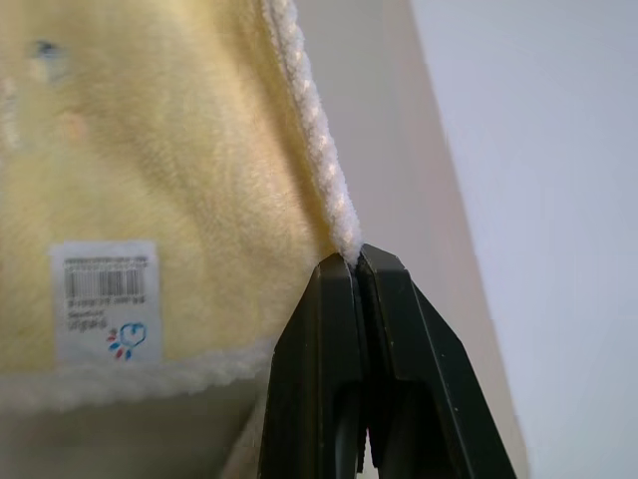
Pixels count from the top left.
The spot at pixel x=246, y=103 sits 0.104 m from the camera.
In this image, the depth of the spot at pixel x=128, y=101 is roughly 0.098 m.
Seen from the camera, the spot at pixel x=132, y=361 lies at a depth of 0.086 m.
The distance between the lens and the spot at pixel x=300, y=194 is 0.099 m.
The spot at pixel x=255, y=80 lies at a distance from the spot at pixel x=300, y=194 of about 0.034 m.
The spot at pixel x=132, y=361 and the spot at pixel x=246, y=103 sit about 0.069 m from each other.
